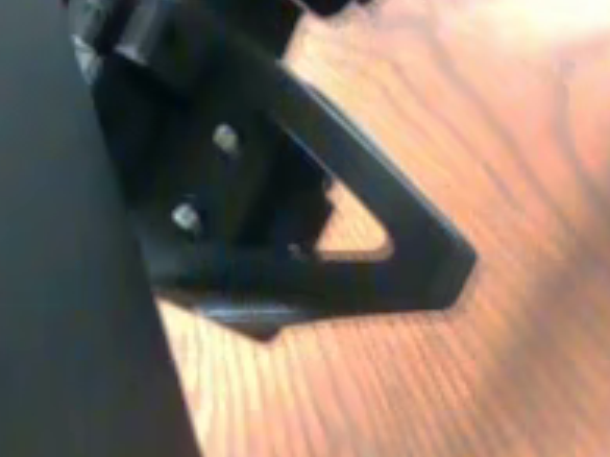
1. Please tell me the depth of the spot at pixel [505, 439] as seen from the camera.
About 34.3 cm.
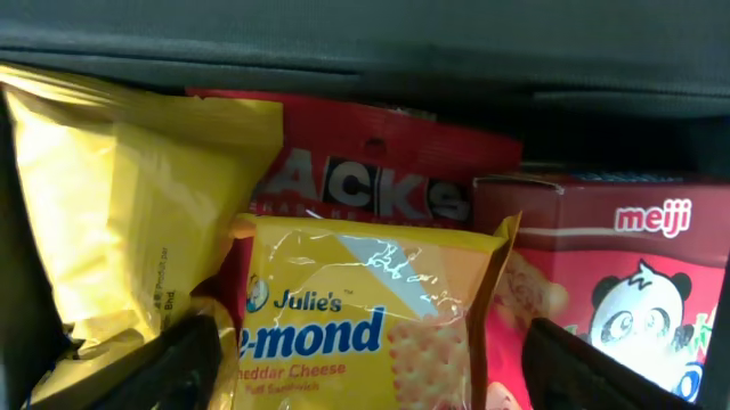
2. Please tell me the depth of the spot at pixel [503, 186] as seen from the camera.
About 10.3 cm.
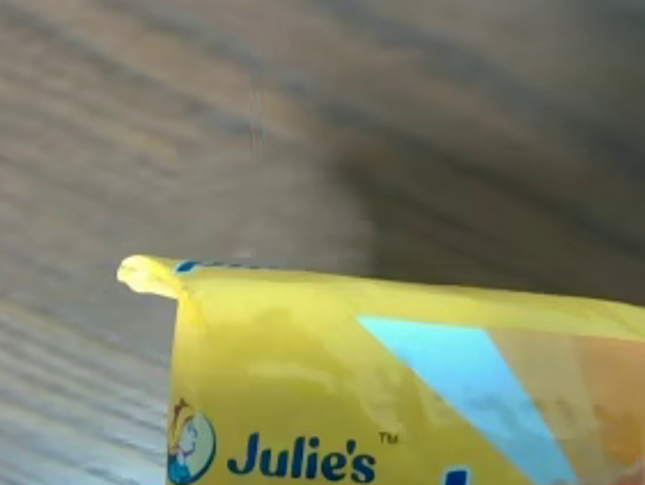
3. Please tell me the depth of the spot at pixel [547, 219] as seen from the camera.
About 15.2 cm.
